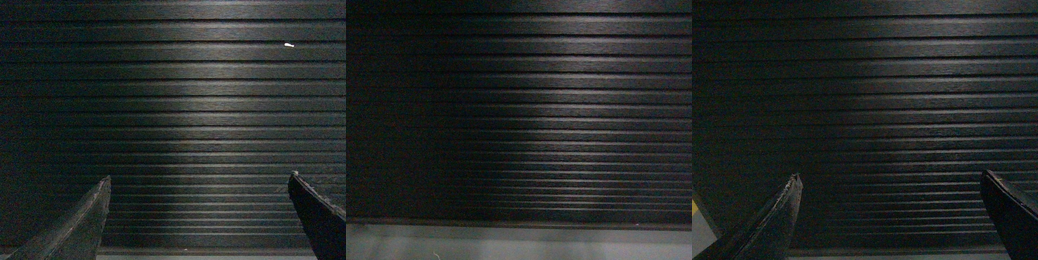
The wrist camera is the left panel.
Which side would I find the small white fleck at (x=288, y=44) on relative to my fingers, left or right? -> right
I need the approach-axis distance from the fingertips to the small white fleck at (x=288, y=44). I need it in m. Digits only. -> 0.197
